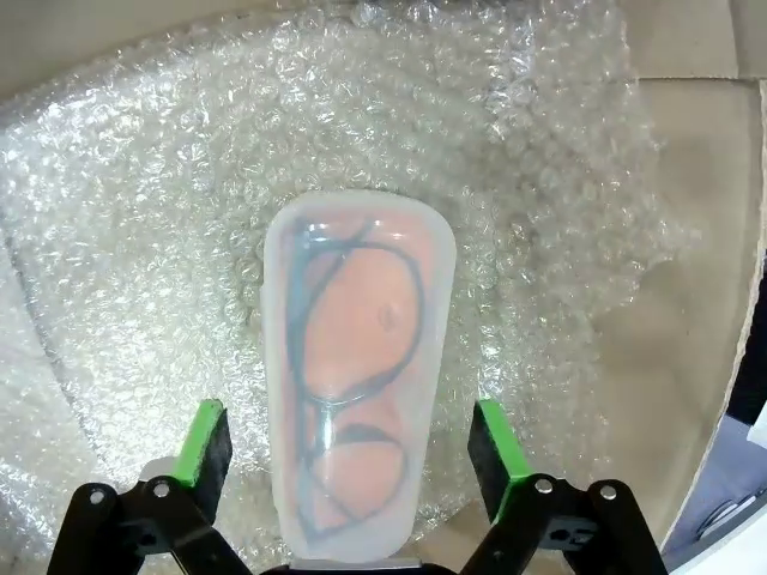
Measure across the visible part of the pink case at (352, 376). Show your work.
Real size ≈ 6.2 cm
Edge pixels: (266, 366), (436, 387)
Apparent size = √((436 − 266)² + (387 − 366)²) = 171 px
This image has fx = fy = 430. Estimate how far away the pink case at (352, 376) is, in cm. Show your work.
Distance from the camera = focal length × real size ÷ apparent size = 430 × 6.2 ÷ 171 = 15.6 cm
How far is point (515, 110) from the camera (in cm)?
12.4
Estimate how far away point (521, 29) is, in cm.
11.1
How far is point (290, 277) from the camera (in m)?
0.13
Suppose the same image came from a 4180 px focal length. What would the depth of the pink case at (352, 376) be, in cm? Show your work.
Distance from the camera = focal length × real size ÷ apparent size = 4180 × 6.2 ÷ 171 = 151.6 cm
